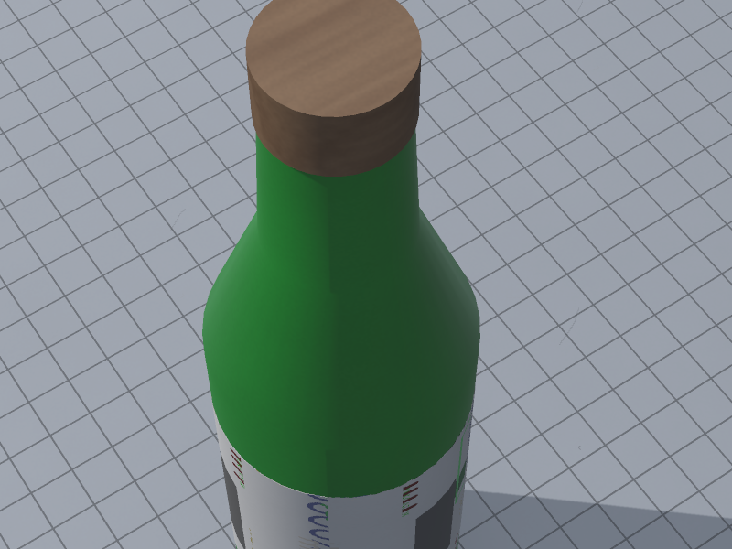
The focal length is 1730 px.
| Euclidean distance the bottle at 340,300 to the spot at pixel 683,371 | 218 mm. |
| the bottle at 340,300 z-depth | 333 mm. |
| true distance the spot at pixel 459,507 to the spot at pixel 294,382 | 96 mm. |
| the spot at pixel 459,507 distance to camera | 430 mm. |
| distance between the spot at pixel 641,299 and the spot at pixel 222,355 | 212 mm. |
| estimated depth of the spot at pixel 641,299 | 539 mm. |
